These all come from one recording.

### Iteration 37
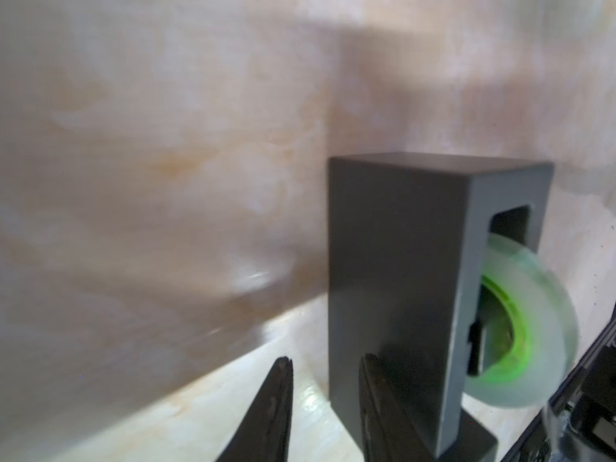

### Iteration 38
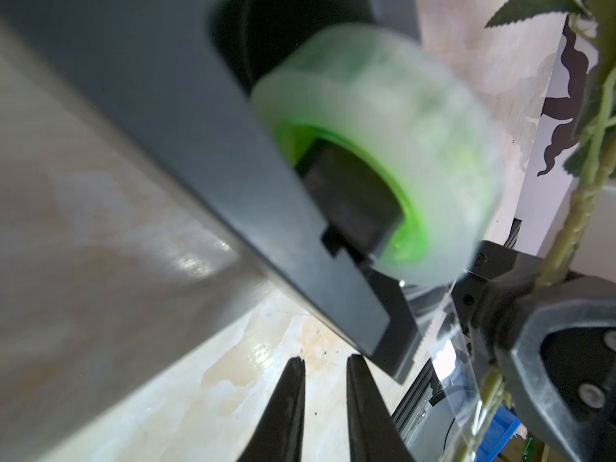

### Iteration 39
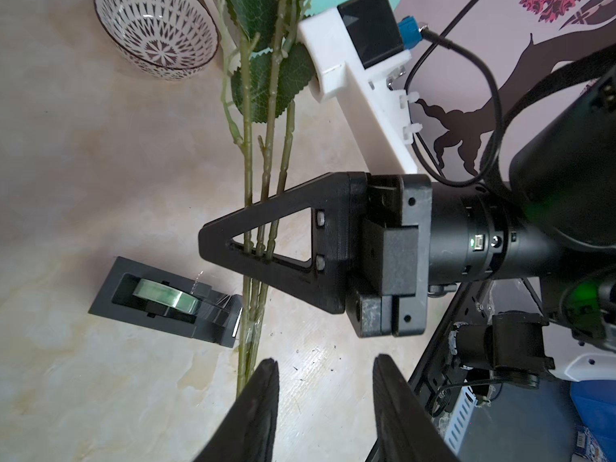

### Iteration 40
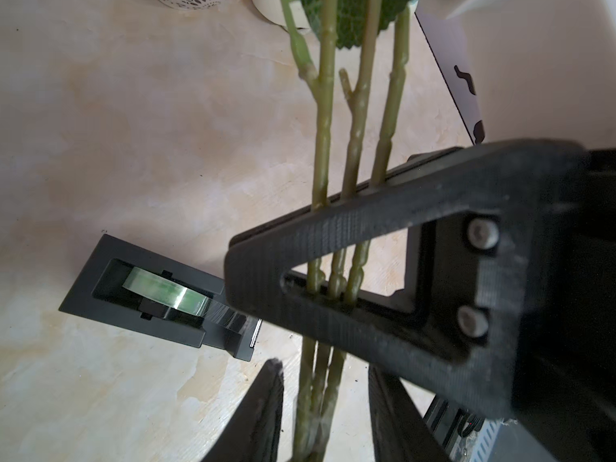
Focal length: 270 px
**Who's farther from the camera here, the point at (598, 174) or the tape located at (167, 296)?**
tape located at (167, 296)

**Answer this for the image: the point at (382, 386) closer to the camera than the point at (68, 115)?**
yes

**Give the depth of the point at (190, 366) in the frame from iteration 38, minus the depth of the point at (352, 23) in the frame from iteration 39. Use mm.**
-21

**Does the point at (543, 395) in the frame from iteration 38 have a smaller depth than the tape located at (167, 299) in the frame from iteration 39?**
yes

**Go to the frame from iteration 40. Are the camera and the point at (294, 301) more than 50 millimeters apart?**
yes

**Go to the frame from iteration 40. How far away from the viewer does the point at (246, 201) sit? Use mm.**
270

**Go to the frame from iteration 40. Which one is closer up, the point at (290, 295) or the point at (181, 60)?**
point at (290, 295)

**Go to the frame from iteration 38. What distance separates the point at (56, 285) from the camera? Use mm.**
68

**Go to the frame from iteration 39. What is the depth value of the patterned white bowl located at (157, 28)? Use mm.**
327

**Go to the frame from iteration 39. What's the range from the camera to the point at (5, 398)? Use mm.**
224

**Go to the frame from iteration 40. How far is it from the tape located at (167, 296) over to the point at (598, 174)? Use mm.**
188

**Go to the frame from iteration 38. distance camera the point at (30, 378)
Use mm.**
70

